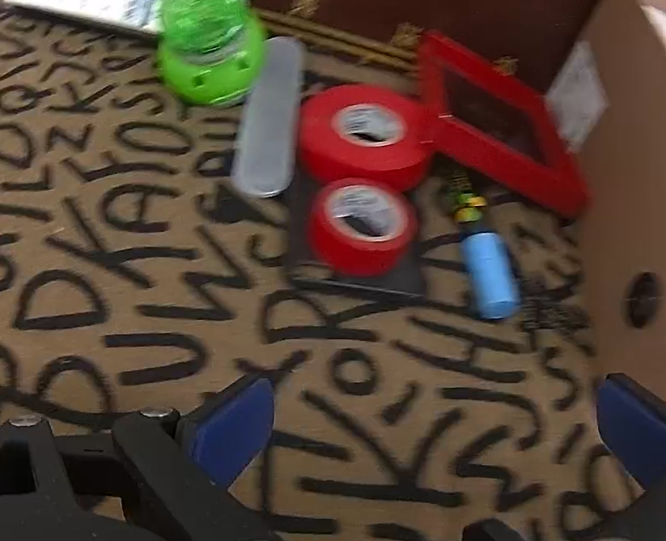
3D dist the green round jar at (209, 37) to the blue cylinder at (489, 272) ... 6.8 inches
3D dist the red frame box at (497, 115) to point (279, 39) ... 5.9 inches
3D dist point (429, 108) to point (291, 255) ... 4.4 inches
3D dist point (415, 263) to point (432, 89) ... 4.1 inches
3D dist point (320, 213) to point (571, 313) ... 5.3 inches
lens-to-red frame box at (497, 115) distance ... 14.6 inches
farther from lens, point (571, 313) or point (279, 39) ... point (279, 39)
the green round jar at (209, 37) depth from viewpoint ... 10.5 inches
